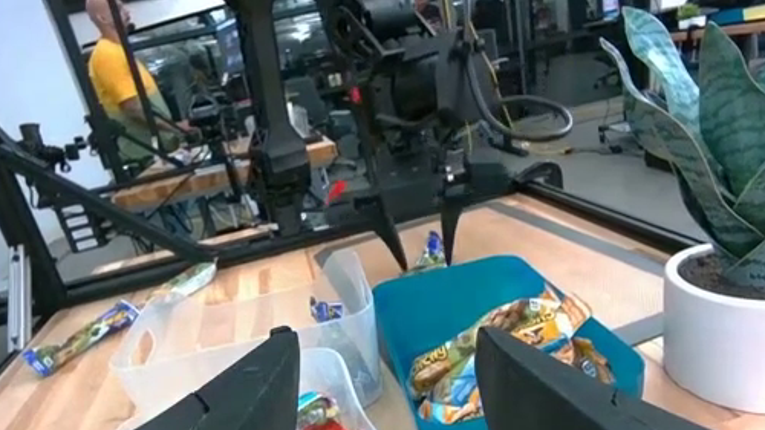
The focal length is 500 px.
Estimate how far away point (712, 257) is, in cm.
32.9
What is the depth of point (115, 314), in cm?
60.8
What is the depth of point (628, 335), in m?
0.386
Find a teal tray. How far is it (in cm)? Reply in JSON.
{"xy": [430, 303], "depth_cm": 41.5}
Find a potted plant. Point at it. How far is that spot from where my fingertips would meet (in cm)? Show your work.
Where the fingertips would meet: pixel (399, 357), depth: about 10.9 cm
Potted plant: pixel (745, 132), depth: about 26.6 cm
Ahead = object depth - fingertip depth = 26.6 - 10.9 = 15.7 cm
Right of the fingertips: about 20.3 cm
Down from the fingertips: about -9.4 cm
Straight-line distance = sqrt(ahead^2 + right^2 + down^2) = sqrt(15.7^2 + 20.3^2 + (-9.4)^2) = 27.3 cm
